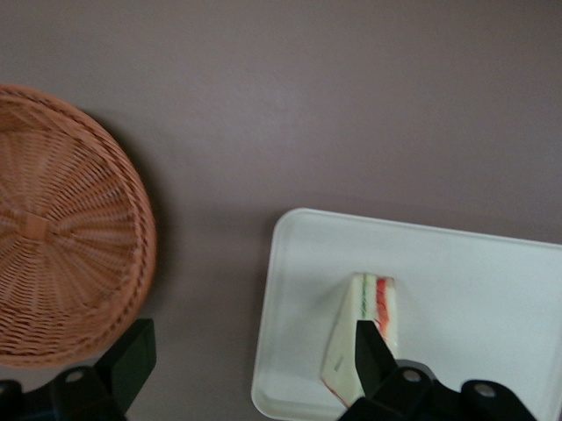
Q1. Do we move right or left to line up with the sandwich?
A1. right

Q2. Determine the left-right offset of the basket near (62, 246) from the fingertips. I need it in mm. No need to be exact.
A2. 238 mm left

Q3. my fingertips and the tray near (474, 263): how far apart, in mm? No need to be exact.
A3. 333 mm

